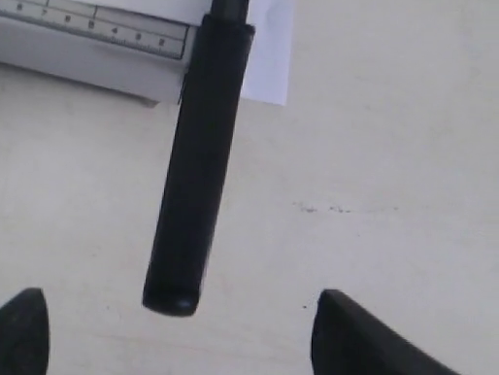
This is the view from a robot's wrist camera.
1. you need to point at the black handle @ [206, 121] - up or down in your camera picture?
Up
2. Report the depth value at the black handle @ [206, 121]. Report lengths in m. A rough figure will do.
About 0.16 m
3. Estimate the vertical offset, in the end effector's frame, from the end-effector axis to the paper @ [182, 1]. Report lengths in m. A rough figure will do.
Up by 0.08 m
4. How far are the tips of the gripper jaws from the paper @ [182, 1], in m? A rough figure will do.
About 0.15 m
